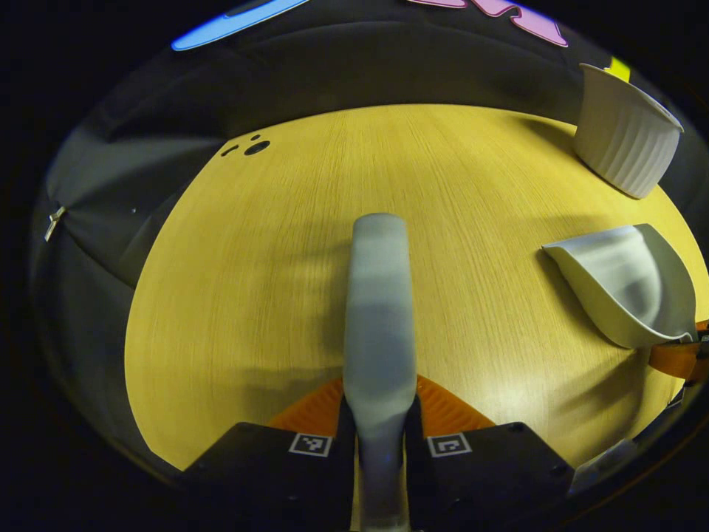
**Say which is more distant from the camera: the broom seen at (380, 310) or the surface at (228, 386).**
The surface at (228, 386).

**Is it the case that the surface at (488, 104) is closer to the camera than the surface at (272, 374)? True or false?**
False.

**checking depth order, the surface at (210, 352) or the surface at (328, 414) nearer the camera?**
The surface at (328, 414).

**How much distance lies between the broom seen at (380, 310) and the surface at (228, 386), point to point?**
169 mm.

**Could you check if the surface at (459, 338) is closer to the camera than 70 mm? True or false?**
False.

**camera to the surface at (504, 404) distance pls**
120 mm.

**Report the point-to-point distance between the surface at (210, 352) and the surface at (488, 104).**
674 mm.

